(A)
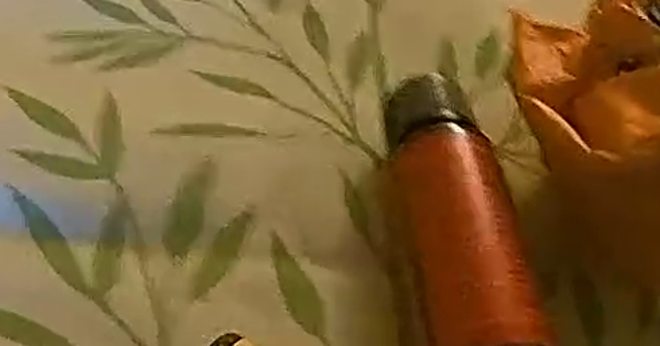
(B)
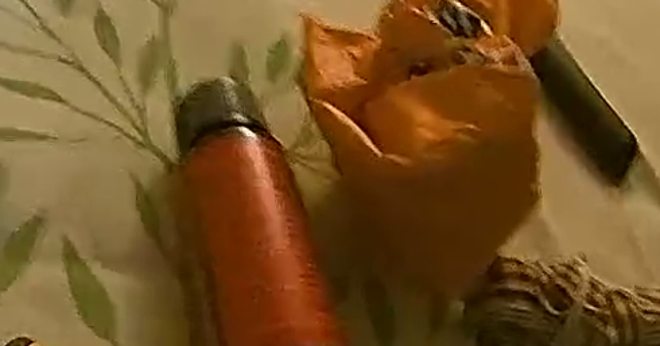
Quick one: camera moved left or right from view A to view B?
right
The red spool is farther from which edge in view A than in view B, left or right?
left
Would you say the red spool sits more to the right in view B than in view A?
no
